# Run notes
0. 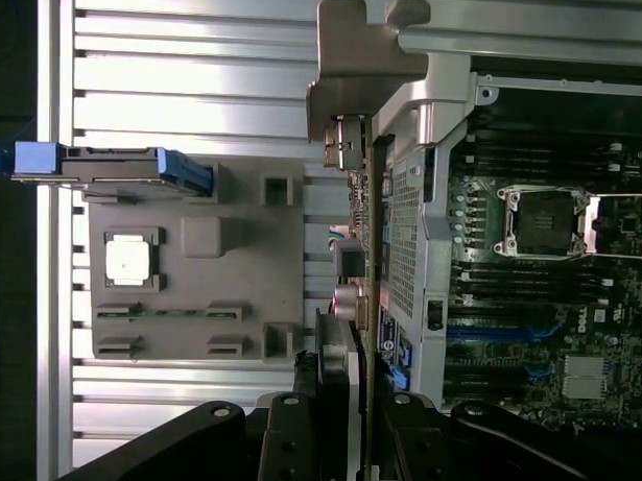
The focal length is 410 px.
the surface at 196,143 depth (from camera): 17 inches
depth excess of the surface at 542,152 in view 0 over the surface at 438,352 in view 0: 6 inches
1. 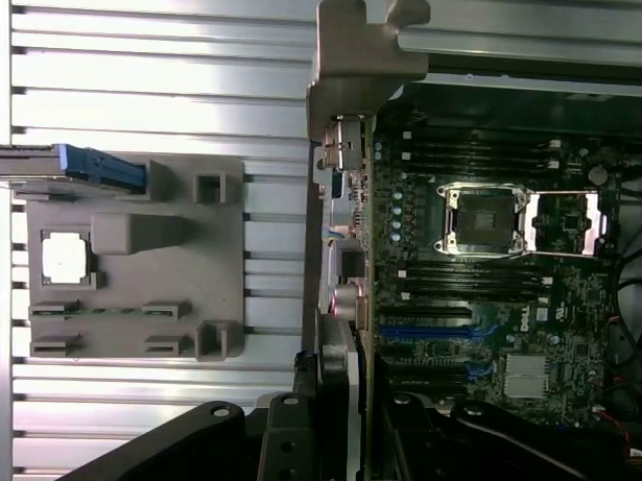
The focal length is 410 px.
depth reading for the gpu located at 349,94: 5 inches
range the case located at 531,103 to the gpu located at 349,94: 10 inches
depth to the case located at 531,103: 12 inches
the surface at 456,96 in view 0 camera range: 10 inches
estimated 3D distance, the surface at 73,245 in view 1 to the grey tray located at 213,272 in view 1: 5 inches
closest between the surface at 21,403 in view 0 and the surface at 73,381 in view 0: the surface at 73,381 in view 0
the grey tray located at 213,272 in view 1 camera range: 17 inches
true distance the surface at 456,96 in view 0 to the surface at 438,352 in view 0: 6 inches
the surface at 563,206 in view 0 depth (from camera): 16 inches
